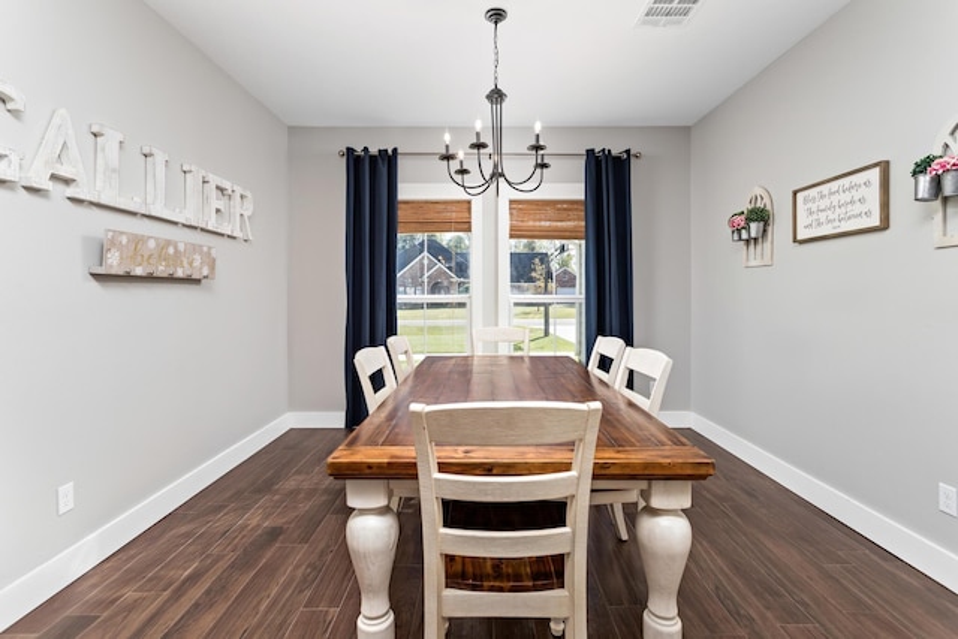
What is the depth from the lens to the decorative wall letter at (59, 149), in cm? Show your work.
Opposite edges: (67, 111), (67, 196)
True size across the view ≈ 34.2 cm
Size in pixels = 196 − 111 = 85 px
Focal length ≈ 510 px
Distance = focal length × true size / size in pixels = 510 × 34.2 / 85 = 205.2 cm
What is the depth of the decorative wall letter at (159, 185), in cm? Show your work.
Opposite edges: (147, 145), (165, 220)
True size across the view ≈ 40.2 cm
Size in pixels = √((165 − 147)² + (220 − 145)²) = 77 px
Distance = focal length × true size / size in pixels = 510 × 40.2 / 77 = 266.3 cm
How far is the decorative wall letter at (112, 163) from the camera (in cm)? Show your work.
Opposite edges: (115, 130), (118, 209)
True size across the view ≈ 35.7 cm
Size in pixels = √((118 − 115)² + (209 − 130)²) = 79 px
Distance = focal length × true size / size in pixels = 510 × 35.7 / 79 = 230.5 cm
